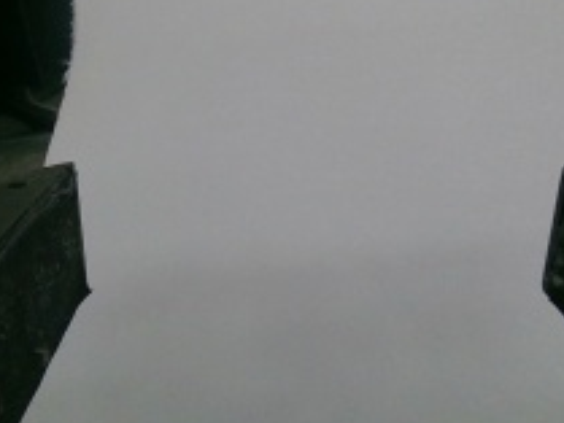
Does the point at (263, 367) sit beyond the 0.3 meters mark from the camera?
no

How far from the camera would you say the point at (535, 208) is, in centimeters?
The point at (535, 208) has a depth from the camera of 18.1 centimeters.

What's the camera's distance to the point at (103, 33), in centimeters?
Seen from the camera, the point at (103, 33) lies at a depth of 27.2 centimeters.

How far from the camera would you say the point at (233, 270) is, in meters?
The point at (233, 270) is at a depth of 0.169 meters.

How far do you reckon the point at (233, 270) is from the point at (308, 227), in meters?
Between the point at (233, 270) and the point at (308, 227), the distance is 0.027 meters.

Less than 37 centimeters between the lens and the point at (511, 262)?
yes

